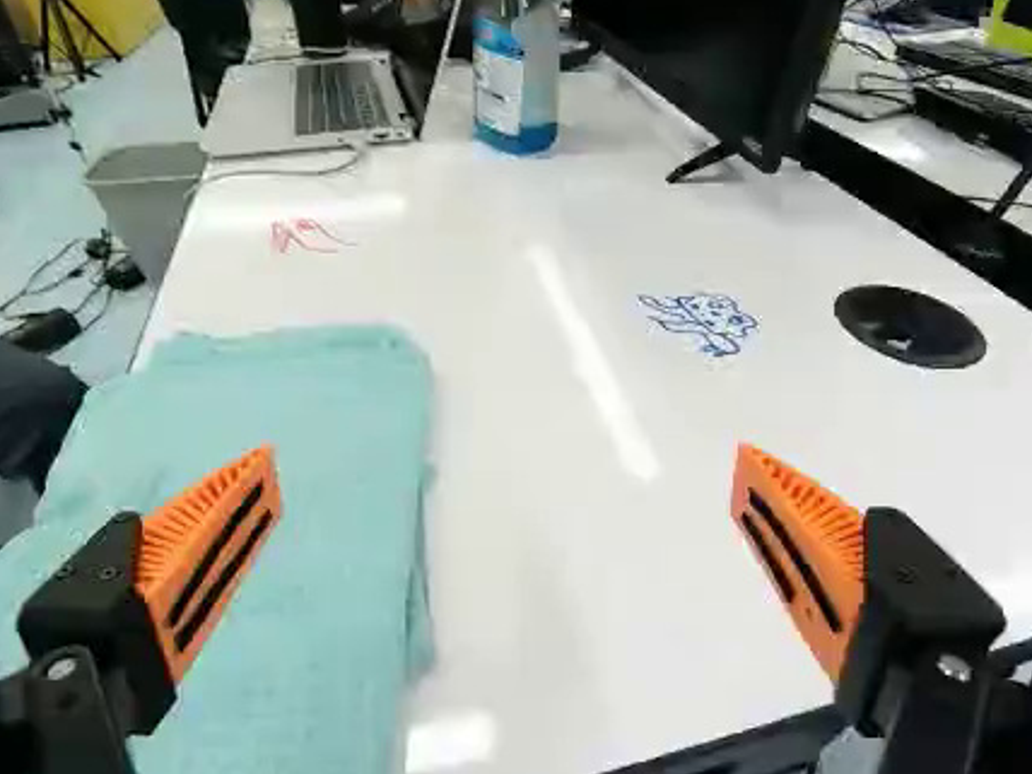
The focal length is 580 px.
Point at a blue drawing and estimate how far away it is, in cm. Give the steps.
Location: (695, 321)
Edges: (652, 326), (758, 326)
Span in the image = 758 - 652 = 106 px
True span ≈ 7.2 cm
Distance = focal length · true span / span in the image = 580 · 7.2 / 106 = 39.4 cm
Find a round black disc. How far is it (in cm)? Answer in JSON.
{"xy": [912, 326], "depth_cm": 38.4}
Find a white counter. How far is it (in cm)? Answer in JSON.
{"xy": [570, 579], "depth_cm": 25.0}
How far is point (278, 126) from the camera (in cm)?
63.7
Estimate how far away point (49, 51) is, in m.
3.532
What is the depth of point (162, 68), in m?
3.657
